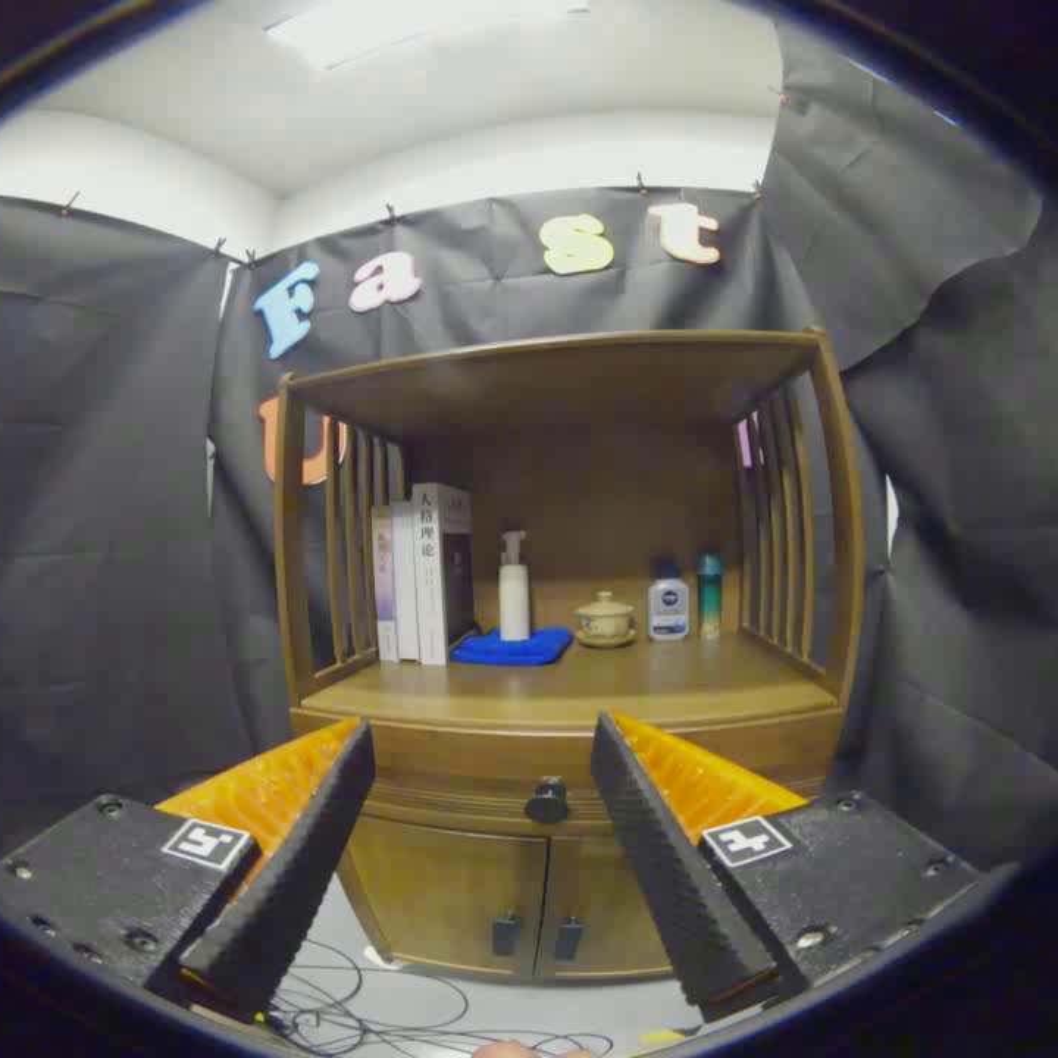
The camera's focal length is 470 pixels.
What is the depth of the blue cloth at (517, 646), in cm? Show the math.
Actual span: about 14.3 cm
Edges: (459, 646), (566, 646)
Apparent span = 566 - 459 = 107 px
Depth = focal length * actual span / apparent span = 470 * 14.3 / 107 = 62.8 cm
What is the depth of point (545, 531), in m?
0.736
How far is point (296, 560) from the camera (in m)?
0.453
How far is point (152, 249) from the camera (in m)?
0.925
